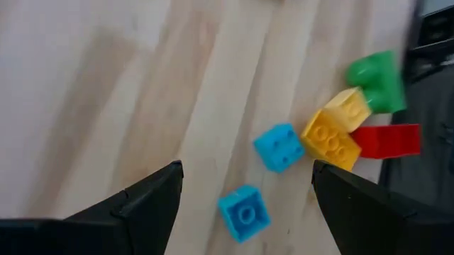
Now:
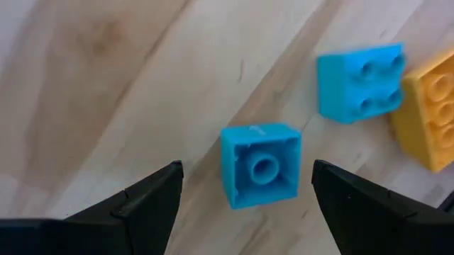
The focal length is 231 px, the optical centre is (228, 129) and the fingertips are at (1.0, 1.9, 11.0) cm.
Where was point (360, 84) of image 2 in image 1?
[277, 151]
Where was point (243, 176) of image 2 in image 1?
[237, 223]
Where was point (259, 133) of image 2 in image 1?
[237, 196]
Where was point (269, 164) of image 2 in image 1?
[249, 211]
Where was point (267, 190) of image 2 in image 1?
[254, 226]
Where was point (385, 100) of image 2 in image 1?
[294, 153]
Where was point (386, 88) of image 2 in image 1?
[291, 147]
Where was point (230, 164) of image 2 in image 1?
[228, 219]
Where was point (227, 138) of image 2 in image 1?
[221, 206]
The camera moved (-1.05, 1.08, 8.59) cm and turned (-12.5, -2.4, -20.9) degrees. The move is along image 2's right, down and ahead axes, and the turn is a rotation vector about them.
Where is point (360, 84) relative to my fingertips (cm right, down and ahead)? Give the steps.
In image 1: (277, 151)
Lens distortion: small
With the camera's turn undone = (277, 151) rotated by (12.5, 2.4, 20.9) degrees = (285, 119)
Shift in x = 285 - 360 = -75 px
Pixels from centre = 285 - 228 = 57 px
Depth = (focal length · move right - pixels from centre · move ahead) / shift = (231 · (-1.05) - 57 · 8.59) / (-75) = (-242.55 - 489.63) / (-75) = -732.18 / (-75) = 9.8 cm
Right of the camera = (x - centre x) · depth / focal length = (360 - 228) · 9.8 / 231 = 5.6 cm
Down from the camera = (y - centre y) · depth / focal length = (84 - 129) · 9.8 / 231 = -1.9 cm
Offset = (right, down, depth) - fingertips = (5.6, -1.9, 9.8) - (1.0, 1.9, 11.0) = (4.6, -3.8, -1.2) cm
If I closed now, would that point be between the fingertips? no
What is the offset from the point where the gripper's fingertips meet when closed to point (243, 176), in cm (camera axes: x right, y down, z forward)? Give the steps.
In image 1: (237, 223)
Lens distortion: small
With the camera's turn undone = (237, 223) rotated by (12.5, 2.4, 20.9) degrees = (222, 168)
Shift in x = 222 - 243 = -21 px
Pixels from centre = 222 - 228 = -6 px
Depth = (focal length · move right - pixels from centre · move ahead) / shift = (231 · (-1.05) - (-6) · 8.59) / (-21) = (-242.55 - (-51.54)) / (-21) = -191.01 / (-21) = 9.1 cm
Right of the camera = (x - centre x) · depth / focal length = (243 - 228) · 9.1 / 231 = 0.6 cm
Down from the camera = (y - centre y) · depth / focal length = (176 - 129) · 9.1 / 231 = 1.9 cm
Offset = (right, down, depth) - fingertips = (0.6, 1.9, 9.1) - (1.0, 1.9, 11.0) = (-0.4, 0.0, -1.9) cm
If I closed now, would that point be between the fingertips? yes
